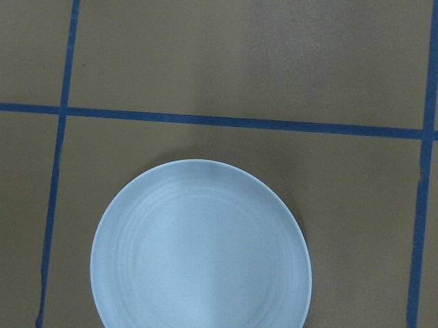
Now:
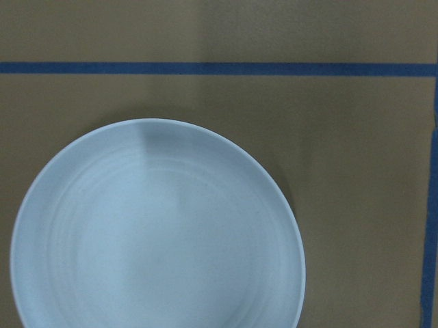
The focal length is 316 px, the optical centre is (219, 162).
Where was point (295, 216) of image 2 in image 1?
[307, 240]
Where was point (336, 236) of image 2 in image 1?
[338, 258]
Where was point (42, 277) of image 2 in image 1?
[111, 272]
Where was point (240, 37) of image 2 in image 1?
[270, 101]
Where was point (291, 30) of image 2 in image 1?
[309, 98]
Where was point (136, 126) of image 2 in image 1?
[190, 163]
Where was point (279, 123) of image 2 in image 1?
[297, 167]
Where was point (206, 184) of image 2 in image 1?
[238, 210]
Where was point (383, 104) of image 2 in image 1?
[379, 157]
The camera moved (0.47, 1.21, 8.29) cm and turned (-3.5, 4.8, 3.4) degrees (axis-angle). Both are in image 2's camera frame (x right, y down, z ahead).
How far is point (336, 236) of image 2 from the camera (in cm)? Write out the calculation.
Match in image 1: (338, 258)
Lens distortion: small
Corrected for the turn = (338, 258) rotated by (3.5, -4.8, -3.4) degrees = (312, 229)
Shift in x = 312 − 336 = -24 px
Pixels from centre = 312 − 219 = 93 px
Depth = (focal length × move right − pixels from centre × move ahead) ÷ shift = (316 × 0.47 − 93 × 8.29) ÷ (-24) = (148.52 − 770.97) ÷ (-24) = -622.45 ÷ (-24) = 25.9 cm
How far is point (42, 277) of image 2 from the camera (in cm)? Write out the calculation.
Match in image 1: (111, 272)
Lens distortion: small
Corrected for the turn = (111, 272) rotated by (3.5, -4.8, -3.4) degrees = (89, 261)
Shift in x = 89 − 42 = 47 px
Pixels from centre = 89 − 219 = -130 px
Depth = (focal length × move right − pixels from centre × move ahead) ÷ shift = (316 × 0.47 − (-130) × 8.29) ÷ 47 = (148.52 − (-1077.7)) ÷ 47 = 1226.22 ÷ 47 = 26.1 cm
